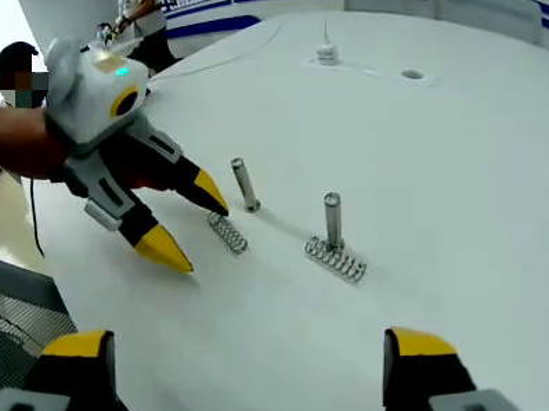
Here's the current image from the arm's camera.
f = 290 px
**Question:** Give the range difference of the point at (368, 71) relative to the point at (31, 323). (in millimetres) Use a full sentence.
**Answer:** The offset in depth of the point at (368, 71) relative to the point at (31, 323) is 260 mm.

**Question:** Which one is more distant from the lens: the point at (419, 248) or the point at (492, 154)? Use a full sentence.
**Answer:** Between the point at (419, 248) and the point at (492, 154), the object deeper in the scene is the point at (492, 154).

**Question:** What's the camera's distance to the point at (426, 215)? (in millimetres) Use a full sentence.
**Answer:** The distance from the camera to the point at (426, 215) is 245 mm.

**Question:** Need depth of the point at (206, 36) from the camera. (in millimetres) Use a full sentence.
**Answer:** The distance from the camera to the point at (206, 36) comes out to 2993 mm.

